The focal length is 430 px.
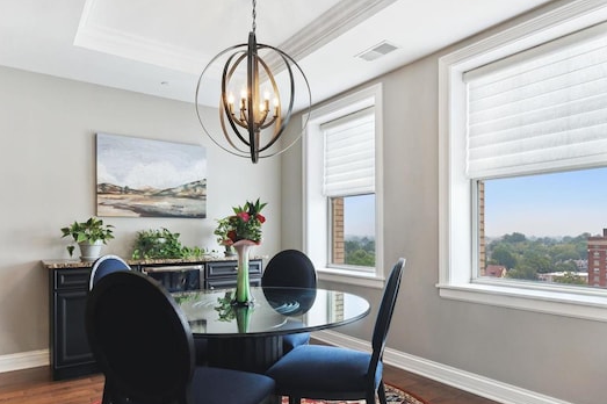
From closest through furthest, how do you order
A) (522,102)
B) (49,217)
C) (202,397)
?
1. (202,397)
2. (522,102)
3. (49,217)

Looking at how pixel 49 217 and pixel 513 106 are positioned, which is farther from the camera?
pixel 49 217

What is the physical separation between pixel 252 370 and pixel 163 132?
3.03 meters

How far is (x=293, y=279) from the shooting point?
10.9ft

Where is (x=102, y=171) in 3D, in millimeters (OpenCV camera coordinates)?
(-1893, -289, 4145)

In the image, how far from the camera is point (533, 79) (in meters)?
2.93

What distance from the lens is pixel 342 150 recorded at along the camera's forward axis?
4745 mm

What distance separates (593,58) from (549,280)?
1.41 m

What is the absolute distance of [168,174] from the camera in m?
4.50

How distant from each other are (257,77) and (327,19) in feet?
3.75

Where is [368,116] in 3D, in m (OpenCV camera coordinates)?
(0.66, -0.86, 4.41)

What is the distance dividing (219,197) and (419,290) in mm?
2452

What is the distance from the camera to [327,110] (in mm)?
4688

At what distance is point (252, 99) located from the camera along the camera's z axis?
2.28m

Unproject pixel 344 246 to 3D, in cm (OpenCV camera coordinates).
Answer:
(45, 50, 483)

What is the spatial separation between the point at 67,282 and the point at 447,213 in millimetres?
3044

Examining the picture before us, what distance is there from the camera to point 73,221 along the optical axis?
4.01m

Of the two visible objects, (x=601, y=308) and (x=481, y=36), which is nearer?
(x=601, y=308)

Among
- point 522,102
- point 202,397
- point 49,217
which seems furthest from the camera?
point 49,217

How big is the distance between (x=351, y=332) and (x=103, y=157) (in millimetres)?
2913

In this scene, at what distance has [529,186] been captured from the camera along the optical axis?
302 cm

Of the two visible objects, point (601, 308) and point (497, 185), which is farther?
point (497, 185)

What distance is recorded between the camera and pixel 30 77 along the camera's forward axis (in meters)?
3.89
